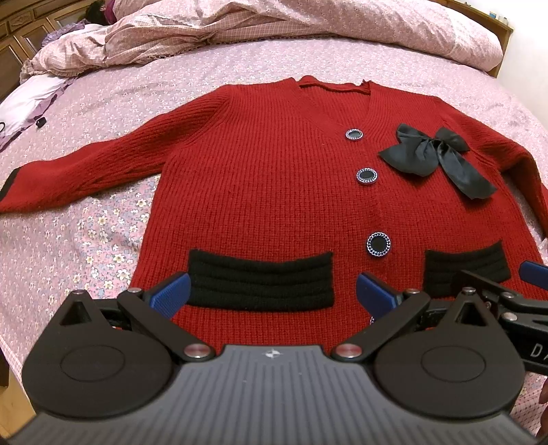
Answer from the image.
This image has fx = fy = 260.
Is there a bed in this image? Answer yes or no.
Yes.
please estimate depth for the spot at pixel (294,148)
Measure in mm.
277 millimeters.
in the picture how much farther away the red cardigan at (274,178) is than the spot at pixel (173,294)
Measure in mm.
137 millimeters.
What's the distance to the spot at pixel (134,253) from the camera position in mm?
209 millimeters.
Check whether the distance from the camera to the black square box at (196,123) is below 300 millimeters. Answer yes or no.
No black square box visible.
